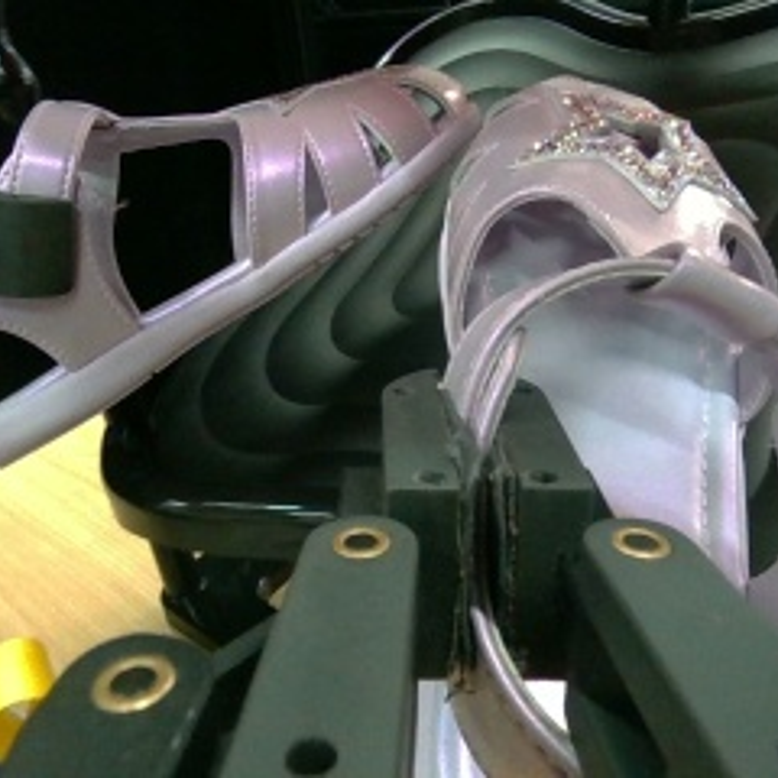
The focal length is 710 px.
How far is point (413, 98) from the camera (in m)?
0.196
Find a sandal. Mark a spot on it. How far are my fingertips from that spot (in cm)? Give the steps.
Where the fingertips would meet: at (452, 428), depth ≈ 11.2 cm
Sandal: at (345, 144), depth ≈ 18.5 cm
Forward = object depth − fingertip depth = 18.5 − 11.2 = 7.3 cm
Right of the fingertips ≈ -2.2 cm
Down from the fingertips ≈ -7.0 cm
Distance = √(forward² + right² + down²) = √(7.3² + (-2.2)² + (-7.0)²) = 10.4 cm
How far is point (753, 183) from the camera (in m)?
0.233
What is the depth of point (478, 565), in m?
0.086
